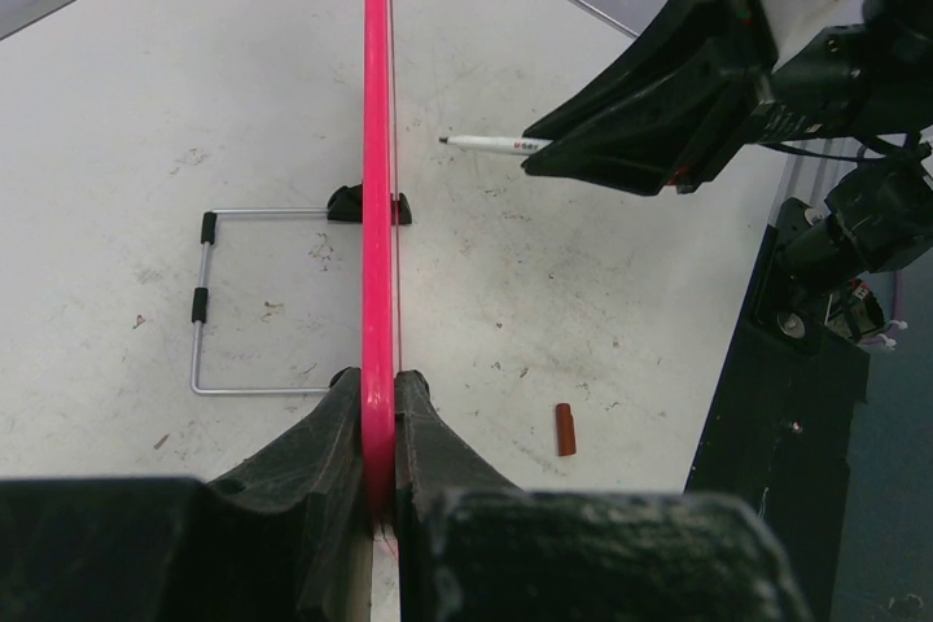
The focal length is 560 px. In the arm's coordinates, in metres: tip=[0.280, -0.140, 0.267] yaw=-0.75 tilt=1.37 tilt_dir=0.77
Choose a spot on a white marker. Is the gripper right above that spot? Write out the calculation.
White marker: at (476, 143)
Spot straight below the gripper: (310, 518)
Offset right in the picture ≈ 0.067 m
Offset up in the picture ≈ 0.187 m
Picture right, in the arm's axes = (cos(yaw), sin(yaw)) = (cos(-0.75), sin(-0.75)) = (0.732, -0.682)
Picture up, in the arm's axes = (-sin(yaw), cos(yaw)) = (0.682, 0.732)
Move = offset right * picture right + offset up * picture up = 0.067 * (0.732, -0.682) + 0.187 * (0.682, 0.732) = (0.177, 0.091) m
Goal = tip + move = (0.280, -0.140) + (0.177, 0.091) = (0.457, -0.049) m
Length of the move = sqrt(0.177^2 + 0.091^2) = 0.199 m
Lined up (within 0.02 m)? 0.199 >= 0.02, so no
